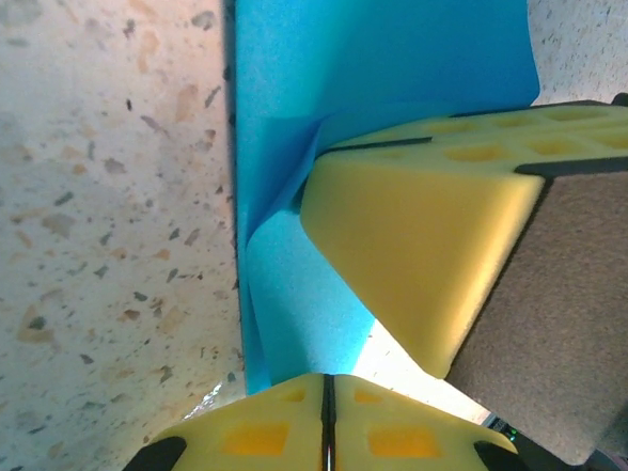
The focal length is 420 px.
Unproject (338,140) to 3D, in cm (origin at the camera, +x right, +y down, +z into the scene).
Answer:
(0.5, -1.9, 8.2)

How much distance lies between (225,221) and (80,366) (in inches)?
1.24

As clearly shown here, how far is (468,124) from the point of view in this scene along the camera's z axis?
85mm

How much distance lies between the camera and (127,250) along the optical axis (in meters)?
0.061

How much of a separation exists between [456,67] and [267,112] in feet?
0.188

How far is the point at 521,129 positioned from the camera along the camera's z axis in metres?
0.075

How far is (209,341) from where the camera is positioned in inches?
3.16

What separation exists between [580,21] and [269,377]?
0.172 meters

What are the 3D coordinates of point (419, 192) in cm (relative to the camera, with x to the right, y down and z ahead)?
(1.6, -0.6, 6.1)

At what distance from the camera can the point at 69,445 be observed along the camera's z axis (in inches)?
2.63

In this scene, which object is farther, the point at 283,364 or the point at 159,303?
the point at 283,364

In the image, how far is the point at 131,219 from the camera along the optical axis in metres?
0.060

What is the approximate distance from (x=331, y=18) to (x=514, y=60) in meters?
0.068

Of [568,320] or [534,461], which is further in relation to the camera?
[534,461]

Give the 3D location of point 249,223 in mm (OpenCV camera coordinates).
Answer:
(-11, -2, 75)

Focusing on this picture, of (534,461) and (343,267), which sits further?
(534,461)

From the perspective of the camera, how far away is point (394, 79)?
8.8 centimetres

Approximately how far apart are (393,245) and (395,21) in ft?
0.153

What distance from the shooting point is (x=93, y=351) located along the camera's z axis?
0.208 feet

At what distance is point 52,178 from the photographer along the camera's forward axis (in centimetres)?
5.1

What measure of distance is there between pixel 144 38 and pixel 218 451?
58 mm

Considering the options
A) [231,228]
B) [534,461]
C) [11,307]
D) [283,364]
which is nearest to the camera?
[11,307]

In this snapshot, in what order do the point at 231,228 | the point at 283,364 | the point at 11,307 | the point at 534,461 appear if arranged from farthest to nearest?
1. the point at 534,461
2. the point at 283,364
3. the point at 231,228
4. the point at 11,307
